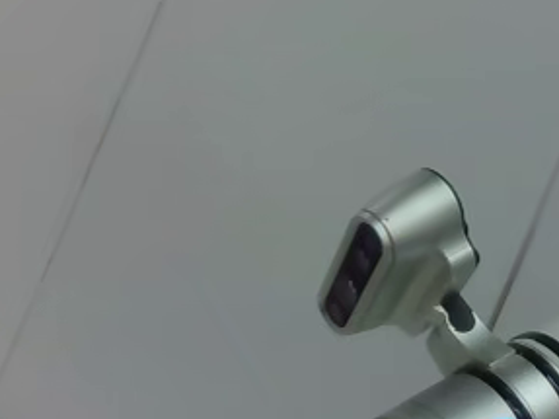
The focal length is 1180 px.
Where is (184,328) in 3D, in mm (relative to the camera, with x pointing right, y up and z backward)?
(-77, -96, -947)

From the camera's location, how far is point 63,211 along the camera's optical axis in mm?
1008

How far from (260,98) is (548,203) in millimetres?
247

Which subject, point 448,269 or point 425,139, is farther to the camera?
point 425,139

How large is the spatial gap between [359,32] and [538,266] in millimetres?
233

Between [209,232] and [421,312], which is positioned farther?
[209,232]

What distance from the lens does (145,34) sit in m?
1.007

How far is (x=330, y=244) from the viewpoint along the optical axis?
35.90 inches

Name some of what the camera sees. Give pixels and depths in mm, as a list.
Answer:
- grey panelled wall [152,75]: 997 mm

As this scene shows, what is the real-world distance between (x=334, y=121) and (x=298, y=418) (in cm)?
23.1

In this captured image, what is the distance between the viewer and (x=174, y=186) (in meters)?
0.972

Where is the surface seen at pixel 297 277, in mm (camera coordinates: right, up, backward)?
(14, -53, -918)

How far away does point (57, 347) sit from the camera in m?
0.988

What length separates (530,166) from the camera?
2.832 ft

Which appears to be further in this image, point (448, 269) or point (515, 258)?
point (515, 258)

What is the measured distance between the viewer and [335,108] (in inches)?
36.60

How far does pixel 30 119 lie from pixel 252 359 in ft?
0.981

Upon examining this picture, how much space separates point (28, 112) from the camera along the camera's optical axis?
1037mm
